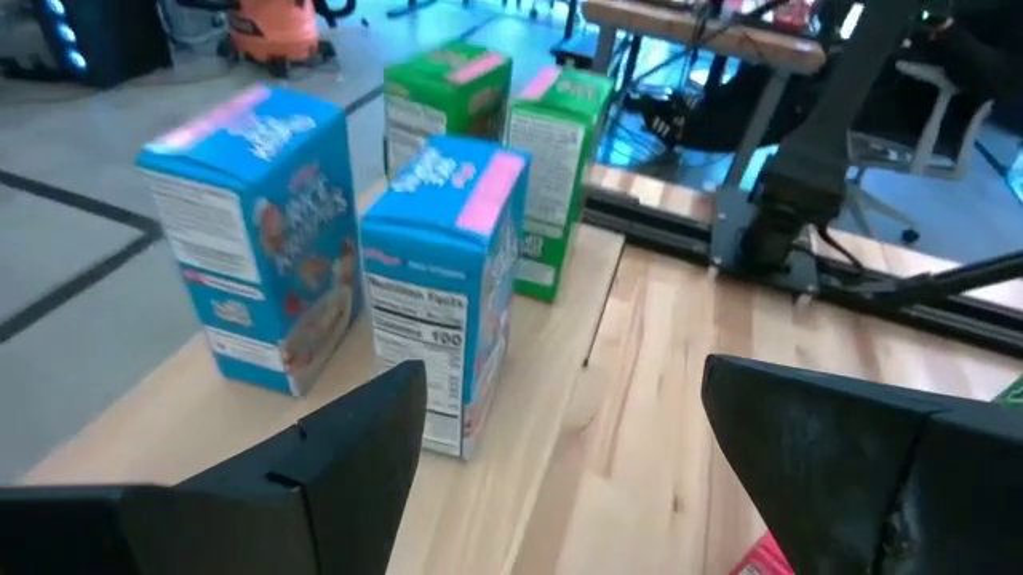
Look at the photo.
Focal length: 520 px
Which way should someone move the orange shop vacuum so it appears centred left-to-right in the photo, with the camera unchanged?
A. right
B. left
A. right
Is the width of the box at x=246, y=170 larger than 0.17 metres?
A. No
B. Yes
A. No
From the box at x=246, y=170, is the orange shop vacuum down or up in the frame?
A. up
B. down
A. up
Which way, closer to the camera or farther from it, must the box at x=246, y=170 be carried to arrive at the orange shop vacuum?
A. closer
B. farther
B. farther
